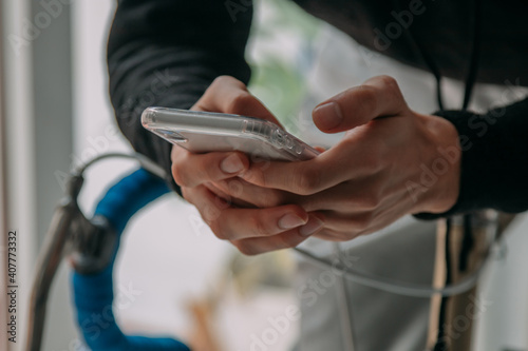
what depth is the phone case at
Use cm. approx. 59.4 cm
